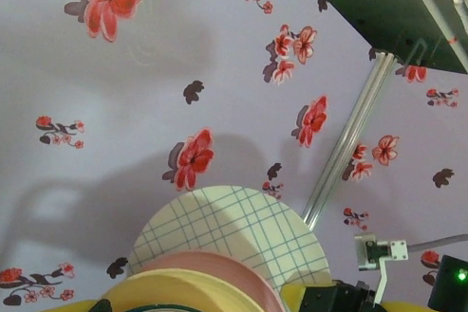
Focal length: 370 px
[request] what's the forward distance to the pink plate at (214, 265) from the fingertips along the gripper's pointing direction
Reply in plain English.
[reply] Roughly 206 millimeters.
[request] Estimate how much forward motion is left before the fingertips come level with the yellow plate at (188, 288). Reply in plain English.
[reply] 176 millimeters more.
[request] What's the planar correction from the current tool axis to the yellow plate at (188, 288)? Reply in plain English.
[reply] Go 50 millimeters to the left and 177 millimeters down.
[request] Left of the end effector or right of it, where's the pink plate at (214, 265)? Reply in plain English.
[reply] My answer: left.
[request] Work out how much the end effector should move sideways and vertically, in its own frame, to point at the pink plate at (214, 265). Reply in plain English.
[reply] The alignment correction needed for the pink plate at (214, 265) in the tool frame is 29 millimeters to the left and 176 millimeters down.
